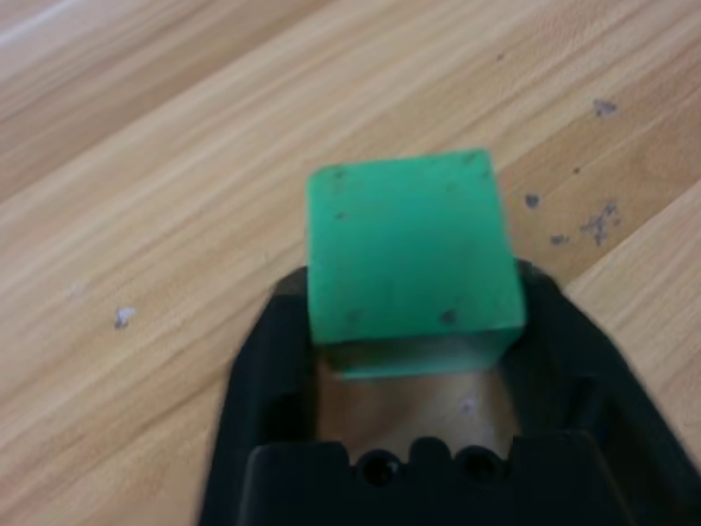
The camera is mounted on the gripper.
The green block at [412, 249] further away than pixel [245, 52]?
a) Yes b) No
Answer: b
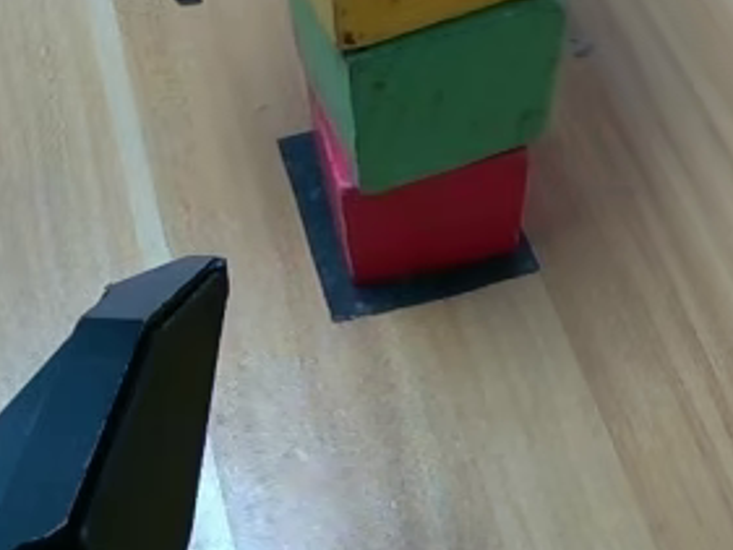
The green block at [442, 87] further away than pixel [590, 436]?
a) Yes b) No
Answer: b
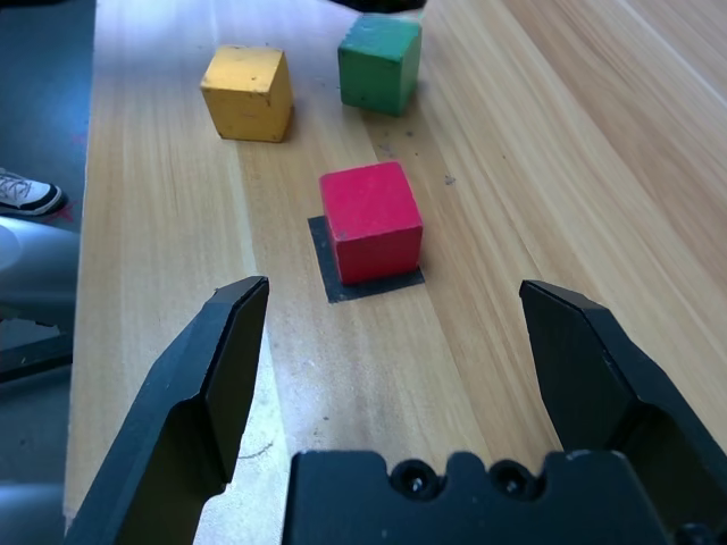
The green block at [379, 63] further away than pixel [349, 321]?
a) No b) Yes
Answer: b
